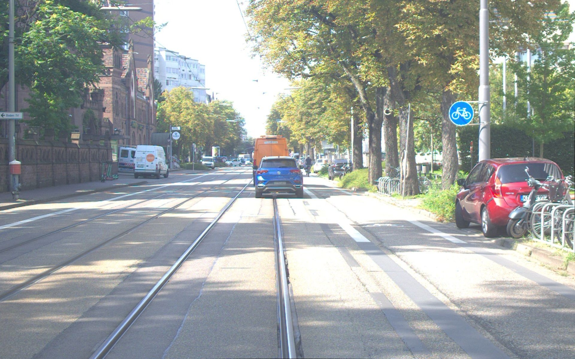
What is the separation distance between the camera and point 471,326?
931 cm

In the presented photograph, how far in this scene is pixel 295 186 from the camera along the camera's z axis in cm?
3669

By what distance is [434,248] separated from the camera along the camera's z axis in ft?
55.8

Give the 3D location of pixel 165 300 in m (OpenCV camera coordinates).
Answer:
(-1.27, 1.30, 10.84)

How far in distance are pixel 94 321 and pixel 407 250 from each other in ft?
26.1

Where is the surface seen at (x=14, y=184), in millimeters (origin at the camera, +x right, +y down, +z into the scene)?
(-11016, 353, 41693)

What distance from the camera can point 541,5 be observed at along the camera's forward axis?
95.7 feet

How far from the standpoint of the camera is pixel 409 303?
34.3 feet

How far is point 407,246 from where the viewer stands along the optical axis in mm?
16977

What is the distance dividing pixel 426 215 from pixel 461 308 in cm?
1602

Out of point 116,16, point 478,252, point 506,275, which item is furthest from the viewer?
point 116,16

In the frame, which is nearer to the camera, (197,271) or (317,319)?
(317,319)

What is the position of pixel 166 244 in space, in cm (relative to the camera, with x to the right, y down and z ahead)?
(-200, 114, 1724)

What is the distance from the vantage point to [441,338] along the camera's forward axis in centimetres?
862

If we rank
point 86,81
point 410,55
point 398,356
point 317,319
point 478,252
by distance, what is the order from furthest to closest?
point 86,81 → point 410,55 → point 478,252 → point 317,319 → point 398,356

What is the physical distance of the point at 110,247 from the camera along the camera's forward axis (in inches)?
655

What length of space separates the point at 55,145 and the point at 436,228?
31.7 metres

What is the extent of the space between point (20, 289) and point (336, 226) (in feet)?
35.6

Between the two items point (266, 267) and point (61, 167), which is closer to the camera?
point (266, 267)

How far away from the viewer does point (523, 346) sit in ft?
27.3

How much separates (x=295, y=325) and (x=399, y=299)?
2.03 metres

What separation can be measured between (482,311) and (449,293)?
132 cm

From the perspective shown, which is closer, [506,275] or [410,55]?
[506,275]
